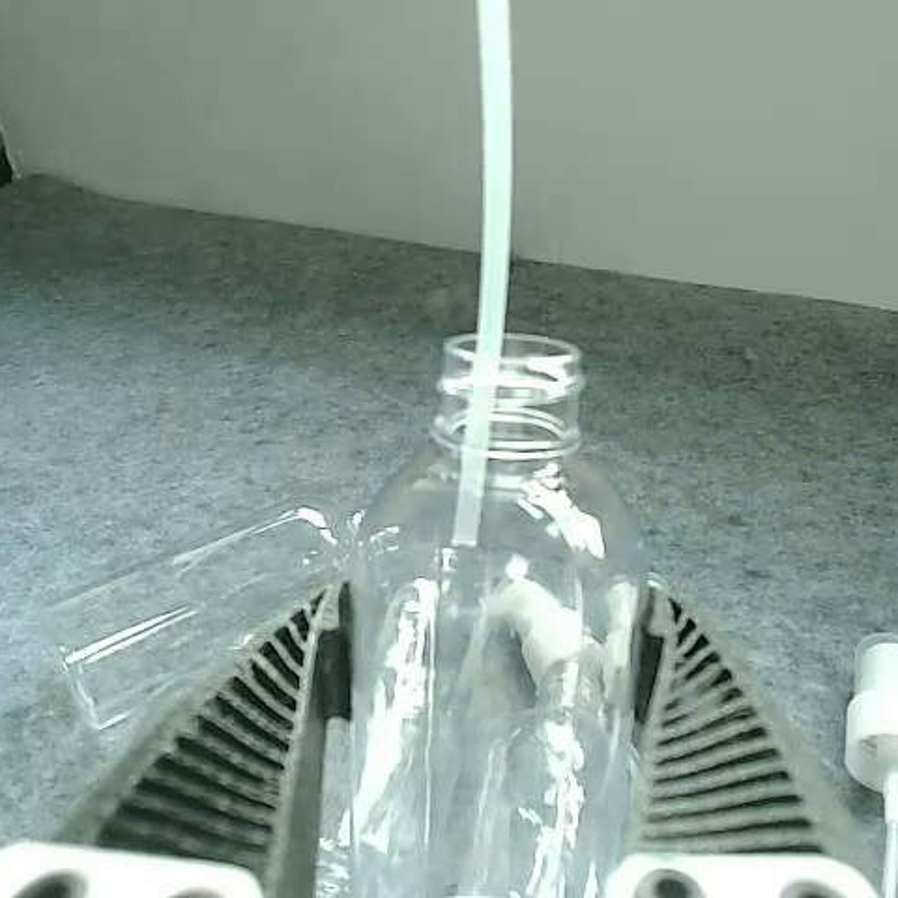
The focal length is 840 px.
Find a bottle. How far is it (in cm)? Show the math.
Pixel: (461, 631)
Edges: (354, 616), (635, 616)
Apparent span = 635 - 354 = 281 px
Real span ≈ 3.8 cm
Distance = focal length × real span / apparent span = 840 × 3.8 / 281 = 11.4 cm
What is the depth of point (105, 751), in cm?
24.6
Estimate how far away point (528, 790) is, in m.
0.11
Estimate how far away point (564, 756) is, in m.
0.11
